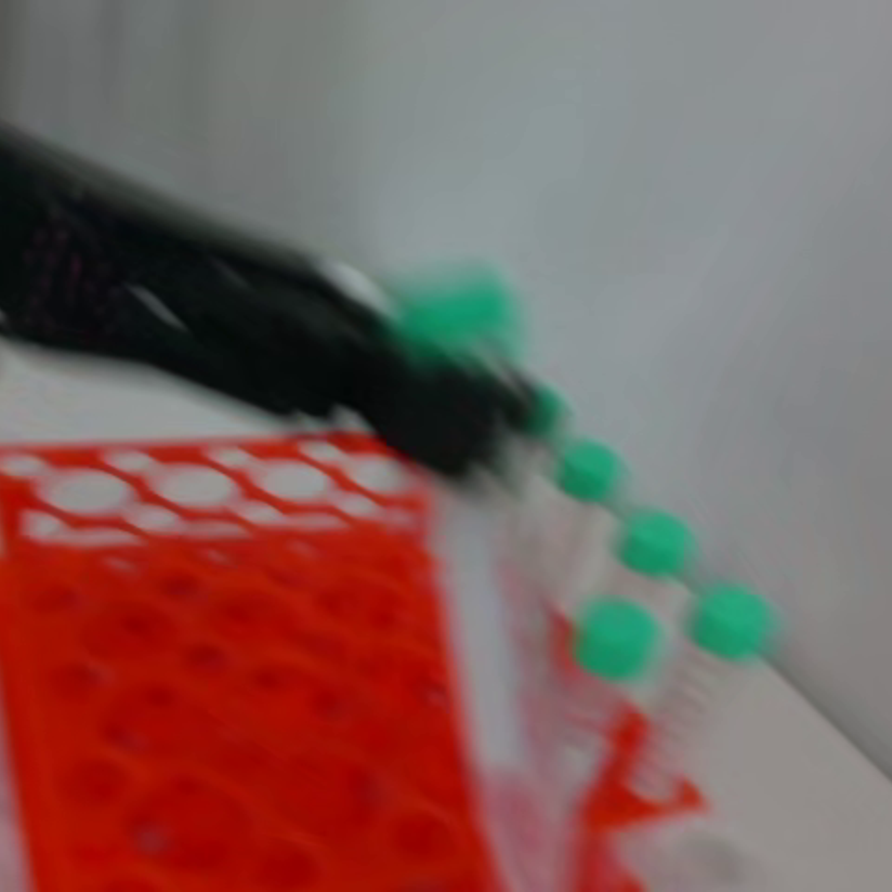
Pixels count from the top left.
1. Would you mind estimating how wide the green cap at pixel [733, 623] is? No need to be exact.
2 cm
